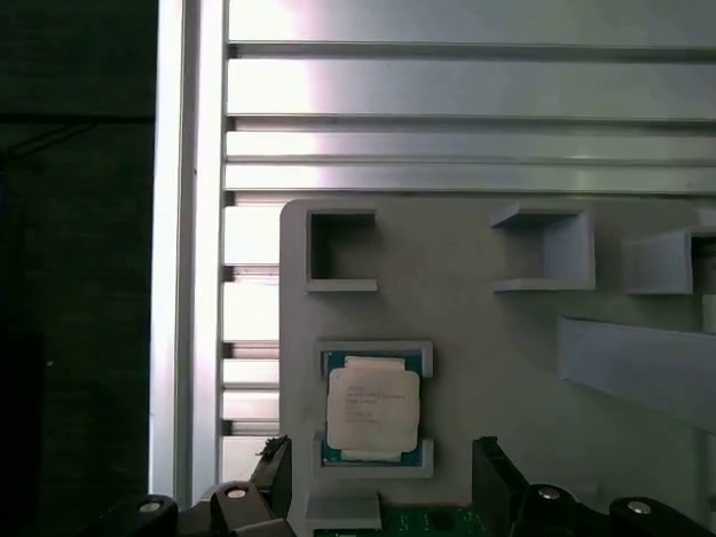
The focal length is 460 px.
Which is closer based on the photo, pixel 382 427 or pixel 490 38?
pixel 382 427

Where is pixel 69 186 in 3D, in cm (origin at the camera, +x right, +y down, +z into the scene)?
(-68.9, -19.7, 107.0)

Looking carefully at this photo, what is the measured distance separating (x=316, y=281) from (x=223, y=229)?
0.075m

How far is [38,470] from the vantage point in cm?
102.6

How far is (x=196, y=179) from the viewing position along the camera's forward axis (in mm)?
241

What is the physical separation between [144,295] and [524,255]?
1.009 metres

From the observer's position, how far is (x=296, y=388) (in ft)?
0.745

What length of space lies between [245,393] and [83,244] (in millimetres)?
1024

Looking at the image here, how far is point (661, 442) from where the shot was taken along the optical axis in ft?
0.756

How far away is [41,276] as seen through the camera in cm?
105.6

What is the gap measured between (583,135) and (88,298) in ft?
3.657

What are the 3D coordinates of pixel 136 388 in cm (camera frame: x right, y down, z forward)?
(-51.2, 27.9, 103.9)

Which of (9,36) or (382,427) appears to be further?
(9,36)

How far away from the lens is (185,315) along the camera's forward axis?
0.236 metres

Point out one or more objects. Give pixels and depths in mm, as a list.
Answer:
- cpu (374, 409): 212 mm
- grey holder tray (482, 325): 231 mm

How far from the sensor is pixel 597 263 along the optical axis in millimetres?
234

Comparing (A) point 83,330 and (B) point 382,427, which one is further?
(A) point 83,330

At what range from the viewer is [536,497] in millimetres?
109
